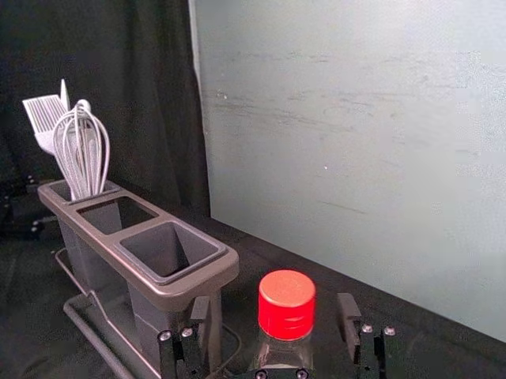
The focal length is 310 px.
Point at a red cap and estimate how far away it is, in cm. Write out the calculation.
Position in the image: (287, 292)
Edge pixels: (286, 270), (286, 339)
Size in pixels = 339 − 270 = 69 px
True size ≈ 3.5 cm
Distance from the camera = focal length × true size / size in pixels = 310 × 3.5 / 69 = 15.7 cm
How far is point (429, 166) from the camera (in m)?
0.61
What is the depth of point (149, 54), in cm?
82.5
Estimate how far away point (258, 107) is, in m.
0.82
